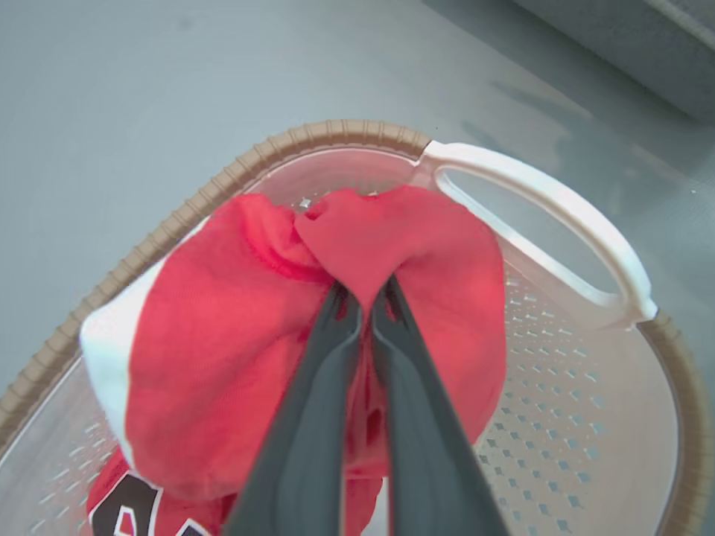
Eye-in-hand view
the point at x=699, y=292 range from camera (inches):
11.1
proximity winner the point at x=648, y=27 vs the point at x=153, y=25:
point at x=648, y=27
straight-line distance the point at x=153, y=25 to the point at x=700, y=157 (inches):
19.1
closer one (the point at x=26, y=337, the point at x=485, y=82):
point at x=26, y=337
